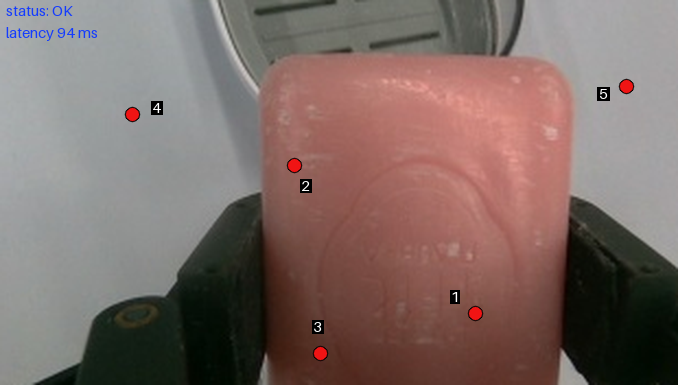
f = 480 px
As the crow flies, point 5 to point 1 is 0.148 meters.
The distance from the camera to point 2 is 0.075 meters.
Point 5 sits 0.177 meters from the camera.
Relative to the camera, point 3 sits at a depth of 0.078 meters.
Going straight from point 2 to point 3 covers 0.031 meters.
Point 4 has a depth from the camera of 0.181 meters.
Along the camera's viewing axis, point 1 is 0.074 meters out.
